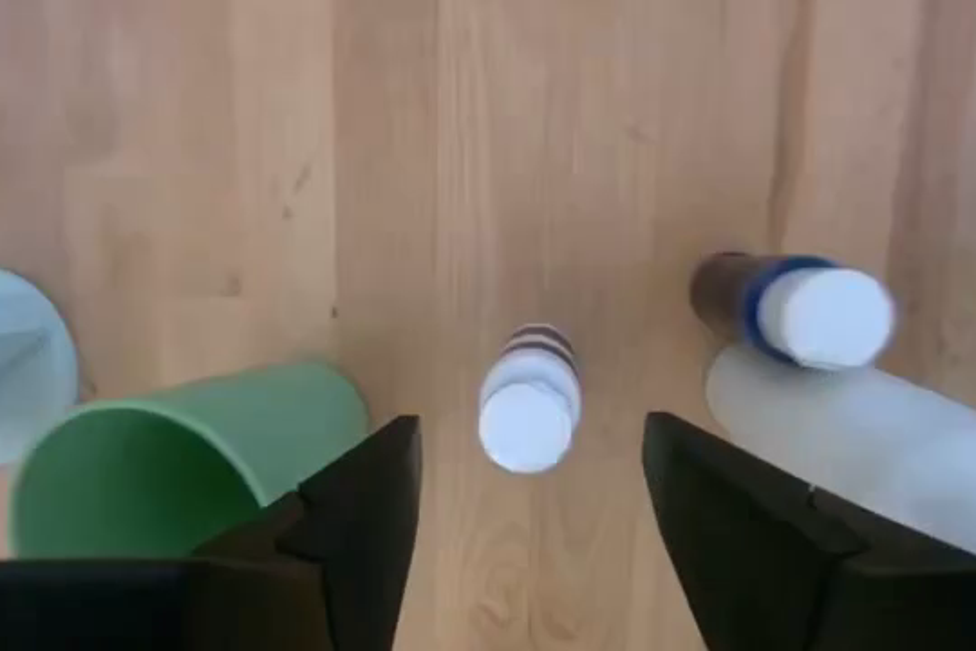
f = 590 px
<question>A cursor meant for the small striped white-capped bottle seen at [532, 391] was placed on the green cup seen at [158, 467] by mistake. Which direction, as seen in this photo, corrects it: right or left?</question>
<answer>right</answer>
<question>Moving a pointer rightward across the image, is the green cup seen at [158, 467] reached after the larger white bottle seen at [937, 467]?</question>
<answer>no</answer>
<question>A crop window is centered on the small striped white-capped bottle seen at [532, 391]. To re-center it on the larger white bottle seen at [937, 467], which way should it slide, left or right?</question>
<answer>right</answer>
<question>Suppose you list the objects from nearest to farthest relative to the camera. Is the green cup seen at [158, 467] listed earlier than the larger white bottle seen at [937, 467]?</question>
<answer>no</answer>
